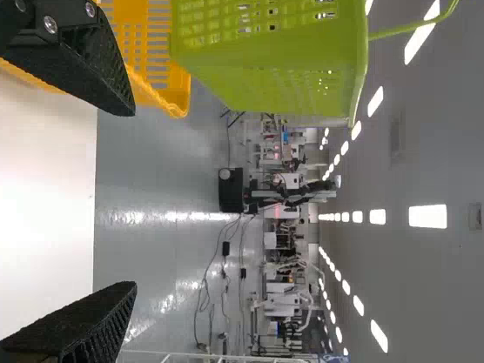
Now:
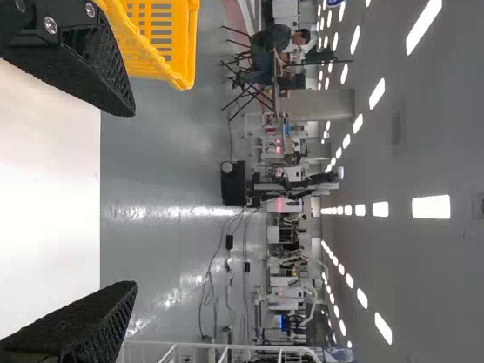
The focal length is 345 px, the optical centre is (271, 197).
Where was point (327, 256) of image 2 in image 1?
[324, 262]
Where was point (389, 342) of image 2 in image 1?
[385, 350]
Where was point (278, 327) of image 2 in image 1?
[273, 334]
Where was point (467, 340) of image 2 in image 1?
[462, 351]
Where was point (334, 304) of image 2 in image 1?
[331, 310]
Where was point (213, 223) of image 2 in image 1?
[210, 229]
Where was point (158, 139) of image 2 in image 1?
[157, 146]
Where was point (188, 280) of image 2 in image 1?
[184, 287]
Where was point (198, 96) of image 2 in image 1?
[197, 103]
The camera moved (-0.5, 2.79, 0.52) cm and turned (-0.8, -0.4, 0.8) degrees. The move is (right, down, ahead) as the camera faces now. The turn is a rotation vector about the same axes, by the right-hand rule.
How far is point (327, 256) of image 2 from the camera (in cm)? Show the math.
Same point in image 1: (324, 262)
Lens distortion: small
With the camera's turn undone = (324, 262) rotated by (0.8, 0.4, -0.8) degrees = (327, 256)
Disparity in x = 327 - 327 = 0 px, too small to triangulate
Estimated depth ≈ 896.5 cm
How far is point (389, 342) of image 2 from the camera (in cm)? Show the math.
Same point in image 1: (385, 350)
Lens distortion: small
With the camera's turn undone = (385, 350) rotated by (0.8, 0.4, -0.8) degrees = (389, 343)
Disparity in y = 343 - 342 = 1 px, too small to triangulate
Estimated depth ≈ 613.8 cm
